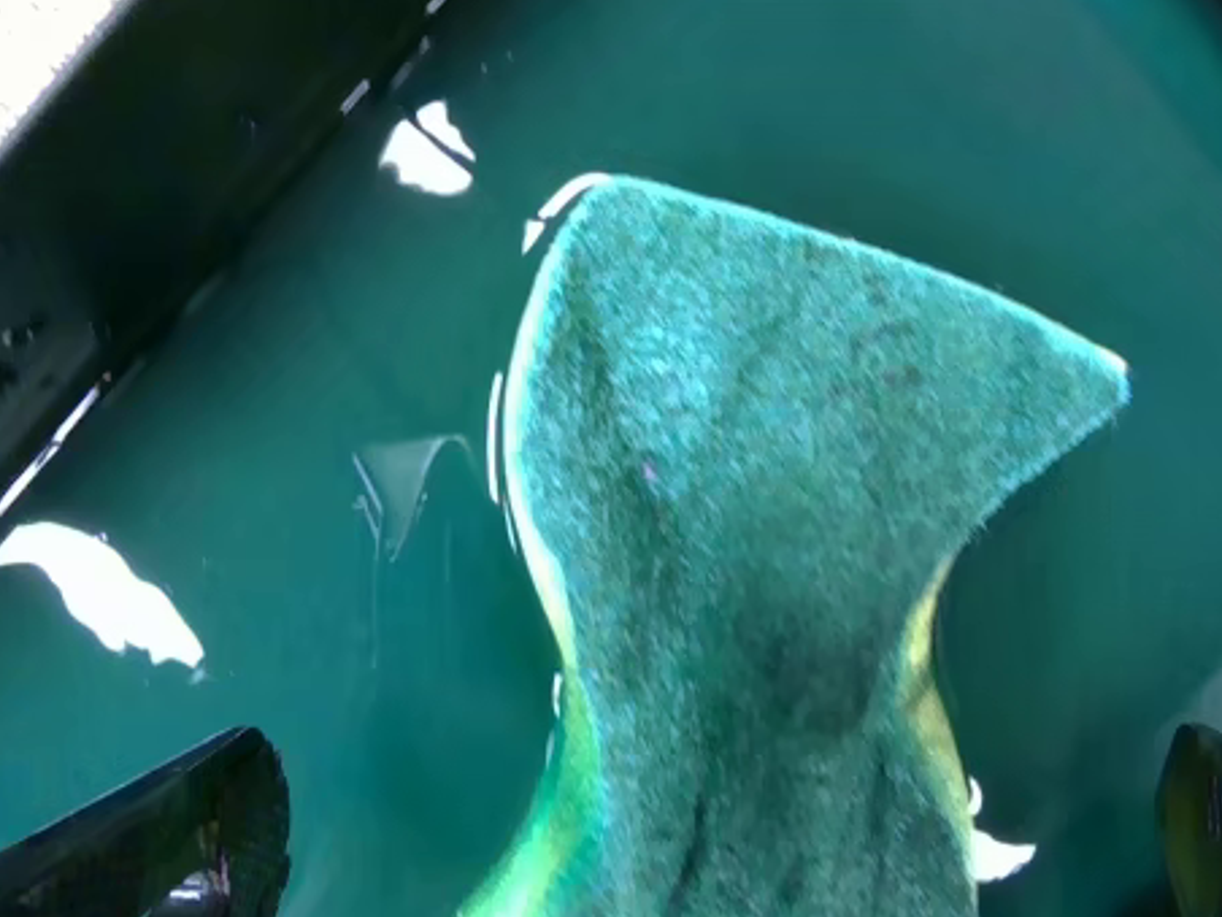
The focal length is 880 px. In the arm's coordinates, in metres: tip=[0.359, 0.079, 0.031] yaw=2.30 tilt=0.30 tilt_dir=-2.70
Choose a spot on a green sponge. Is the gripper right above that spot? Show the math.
Green sponge: at (790, 404)
Where the gripper would land: (694, 641)
Gap right in the picture: about 0.010 m
Gap up in the picture: about 0.040 m
Picture right, in the arm's axes = (cos(yaw), sin(yaw)) = (cos(2.30), sin(2.30)) = (-0.666, 0.746)
Picture up, in the arm's axes = (-sin(yaw), cos(yaw)) = (-0.746, -0.666)
Move = gap right * picture right + gap up * picture up = 0.010 * (-0.666, 0.746) + 0.040 * (-0.746, -0.666) = (-0.037, -0.019) m
Target = tip + move = (0.359, 0.079) + (-0.037, -0.019) = (0.322, 0.060) m
Distance to move = sqrt((-0.037)^2 + (-0.019)^2) = 0.042 m
Lined up (within 0.02 m)? 0.042 >= 0.02, so no
